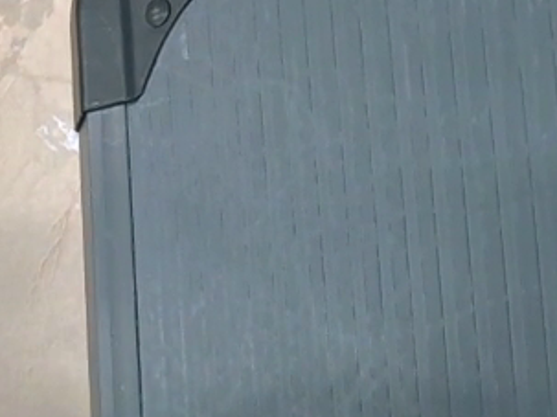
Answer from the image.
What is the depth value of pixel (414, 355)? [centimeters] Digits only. 13.4
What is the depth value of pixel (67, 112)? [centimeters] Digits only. 30.6
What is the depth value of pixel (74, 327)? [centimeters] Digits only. 29.2
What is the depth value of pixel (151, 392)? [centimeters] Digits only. 15.1
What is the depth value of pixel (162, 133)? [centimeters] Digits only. 15.8
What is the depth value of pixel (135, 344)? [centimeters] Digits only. 15.4
